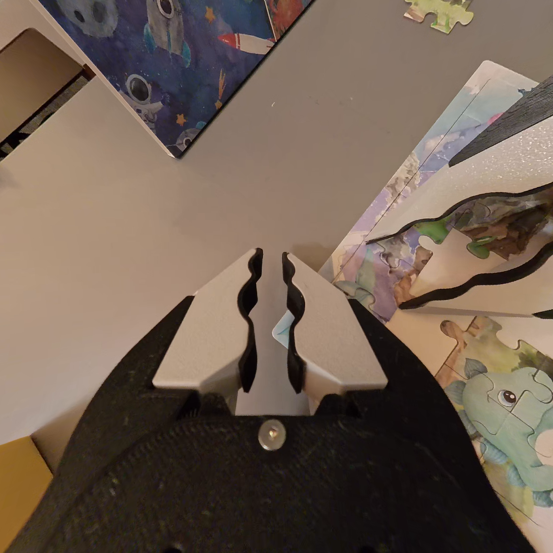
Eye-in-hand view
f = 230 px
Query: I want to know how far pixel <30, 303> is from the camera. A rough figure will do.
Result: approximately 19 cm
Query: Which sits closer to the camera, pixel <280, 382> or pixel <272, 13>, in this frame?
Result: pixel <280, 382>
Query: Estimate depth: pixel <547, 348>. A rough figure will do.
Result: approximately 16 cm
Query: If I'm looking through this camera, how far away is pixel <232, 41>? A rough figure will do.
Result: approximately 19 cm
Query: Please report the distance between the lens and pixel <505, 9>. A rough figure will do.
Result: approximately 21 cm
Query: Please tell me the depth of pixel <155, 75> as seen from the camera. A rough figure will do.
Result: approximately 17 cm
